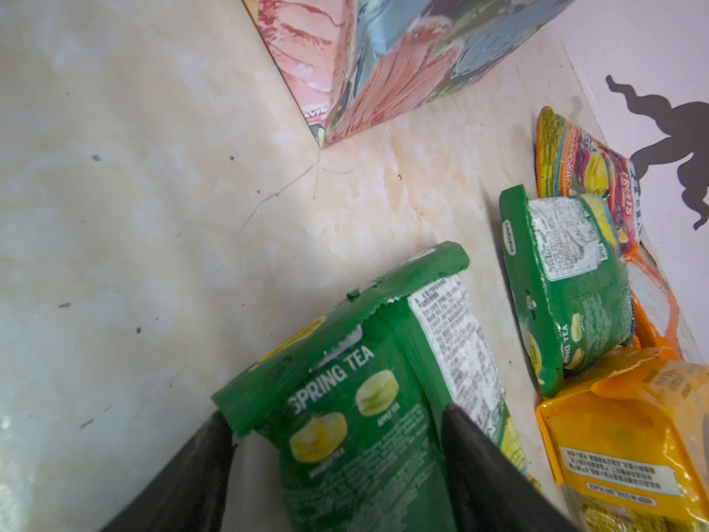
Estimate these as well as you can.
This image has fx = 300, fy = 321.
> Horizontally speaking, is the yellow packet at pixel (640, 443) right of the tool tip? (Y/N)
Y.
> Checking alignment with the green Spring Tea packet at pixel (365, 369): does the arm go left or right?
Right.
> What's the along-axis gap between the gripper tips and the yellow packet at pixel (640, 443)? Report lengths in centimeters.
3.8 cm.
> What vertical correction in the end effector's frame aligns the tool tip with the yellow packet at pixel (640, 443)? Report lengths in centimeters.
7.2 cm down.
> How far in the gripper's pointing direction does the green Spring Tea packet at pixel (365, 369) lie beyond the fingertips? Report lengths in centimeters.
0.7 cm.
